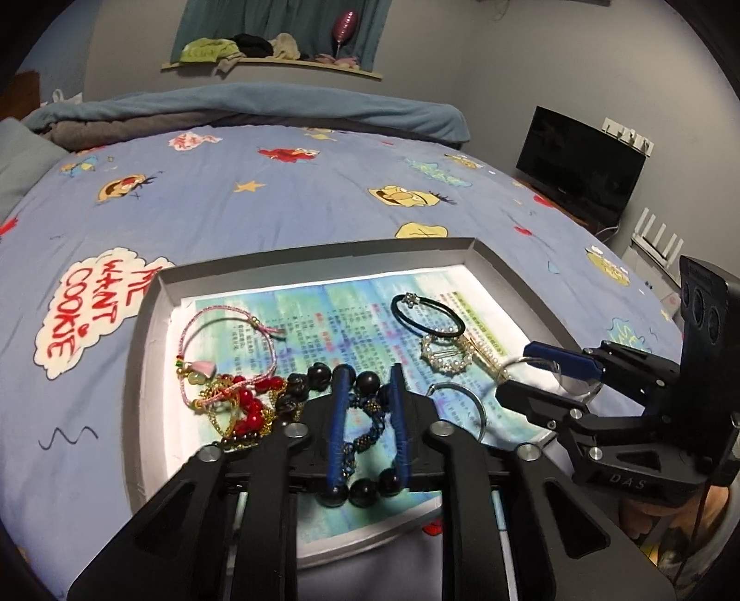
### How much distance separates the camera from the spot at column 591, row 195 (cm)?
Estimated at 103.1cm.

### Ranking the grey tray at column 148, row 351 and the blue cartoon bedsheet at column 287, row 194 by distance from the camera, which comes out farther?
The blue cartoon bedsheet lies farther out.

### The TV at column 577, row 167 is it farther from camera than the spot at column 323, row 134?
yes

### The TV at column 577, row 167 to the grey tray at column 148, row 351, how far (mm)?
Somewhere around 1698mm.

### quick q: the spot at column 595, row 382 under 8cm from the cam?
no

